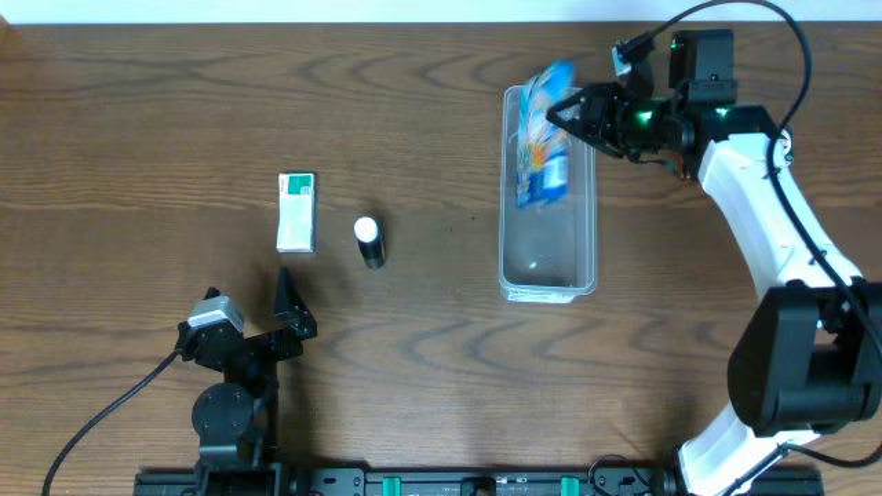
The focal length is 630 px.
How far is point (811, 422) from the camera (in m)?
0.481
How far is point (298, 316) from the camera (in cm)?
69.9
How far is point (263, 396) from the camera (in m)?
0.674
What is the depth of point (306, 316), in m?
0.737
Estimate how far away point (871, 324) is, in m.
0.446
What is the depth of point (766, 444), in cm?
53.0
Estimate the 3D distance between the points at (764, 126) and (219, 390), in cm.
56.7
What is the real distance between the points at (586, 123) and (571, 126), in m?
0.024
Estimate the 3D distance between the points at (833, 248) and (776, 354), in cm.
10.2
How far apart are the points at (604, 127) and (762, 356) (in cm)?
32.9
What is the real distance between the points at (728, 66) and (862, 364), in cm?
31.9
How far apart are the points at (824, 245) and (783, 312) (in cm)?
8.4
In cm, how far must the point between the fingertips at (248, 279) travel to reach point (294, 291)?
6.1
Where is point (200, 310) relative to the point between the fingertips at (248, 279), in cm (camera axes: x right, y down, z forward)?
-4.7, 3.5, -2.8
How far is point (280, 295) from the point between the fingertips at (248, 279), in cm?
7.3
